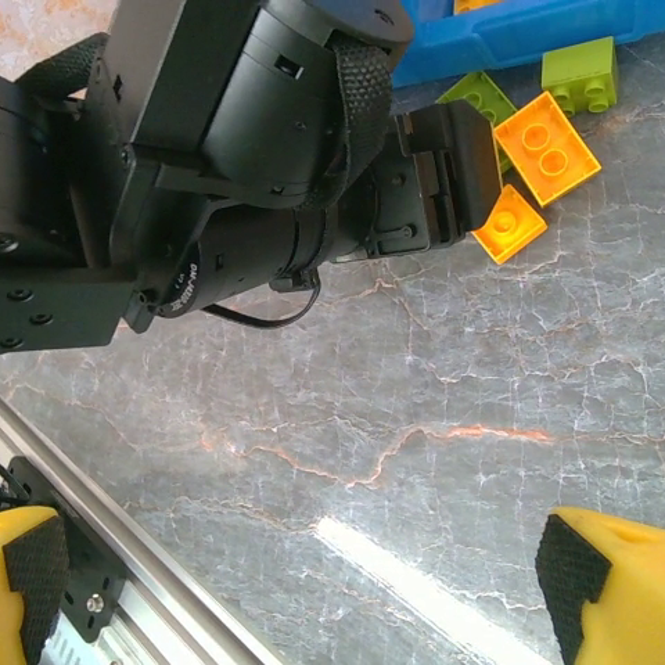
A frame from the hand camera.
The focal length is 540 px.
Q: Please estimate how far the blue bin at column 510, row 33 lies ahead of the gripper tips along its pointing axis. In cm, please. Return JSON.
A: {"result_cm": 24.6}
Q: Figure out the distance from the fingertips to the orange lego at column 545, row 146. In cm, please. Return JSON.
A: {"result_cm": 25.5}
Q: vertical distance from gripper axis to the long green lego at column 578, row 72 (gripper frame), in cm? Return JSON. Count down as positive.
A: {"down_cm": -7.0}
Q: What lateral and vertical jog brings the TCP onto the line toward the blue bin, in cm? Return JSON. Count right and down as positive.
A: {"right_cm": 10.8, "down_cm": -8.8}
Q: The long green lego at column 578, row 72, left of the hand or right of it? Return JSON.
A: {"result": "right"}
